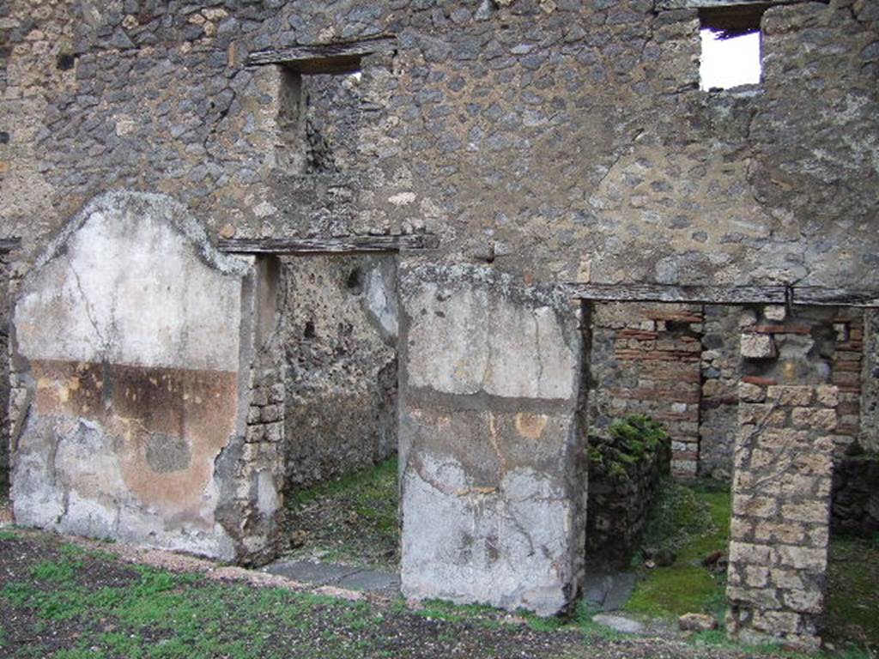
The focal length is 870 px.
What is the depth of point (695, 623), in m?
5.207
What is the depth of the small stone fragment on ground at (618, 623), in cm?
537.1
